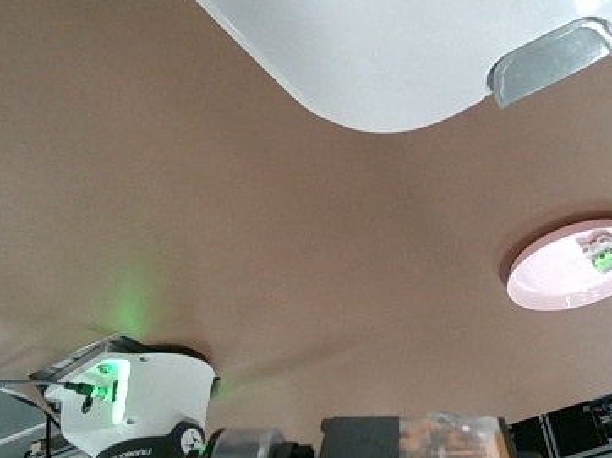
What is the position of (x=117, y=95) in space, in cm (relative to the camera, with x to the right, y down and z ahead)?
(-13.8, -9.9, 51.5)

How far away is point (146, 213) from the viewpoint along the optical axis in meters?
0.631

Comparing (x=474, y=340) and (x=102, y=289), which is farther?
(x=474, y=340)

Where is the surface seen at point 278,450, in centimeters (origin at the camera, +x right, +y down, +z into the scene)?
(-0.6, 4.7, 13.8)

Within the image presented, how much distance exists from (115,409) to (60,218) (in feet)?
0.976

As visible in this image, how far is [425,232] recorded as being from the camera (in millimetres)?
686

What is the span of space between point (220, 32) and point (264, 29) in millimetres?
195

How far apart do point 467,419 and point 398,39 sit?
20.1 cm

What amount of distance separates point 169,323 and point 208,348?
83 mm

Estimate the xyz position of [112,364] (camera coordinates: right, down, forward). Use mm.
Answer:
(-233, 166, 838)

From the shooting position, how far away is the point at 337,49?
0.980 ft

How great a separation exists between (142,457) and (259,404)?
0.825ft

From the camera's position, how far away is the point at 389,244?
699 mm

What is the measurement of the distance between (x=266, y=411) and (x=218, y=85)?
26.58 inches

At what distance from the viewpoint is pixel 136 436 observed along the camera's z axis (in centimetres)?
81.3

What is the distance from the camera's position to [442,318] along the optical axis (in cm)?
85.0

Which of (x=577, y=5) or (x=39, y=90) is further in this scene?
(x=39, y=90)

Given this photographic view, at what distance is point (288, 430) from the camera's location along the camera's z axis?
113.2cm

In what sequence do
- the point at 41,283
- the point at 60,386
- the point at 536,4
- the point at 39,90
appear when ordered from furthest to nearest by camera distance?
the point at 60,386, the point at 41,283, the point at 39,90, the point at 536,4

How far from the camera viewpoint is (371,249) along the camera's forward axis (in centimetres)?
70.6

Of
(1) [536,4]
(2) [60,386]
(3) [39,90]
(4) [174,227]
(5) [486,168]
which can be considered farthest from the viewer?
(2) [60,386]

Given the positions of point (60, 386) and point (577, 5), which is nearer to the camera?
point (577, 5)

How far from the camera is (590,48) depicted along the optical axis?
0.301 metres
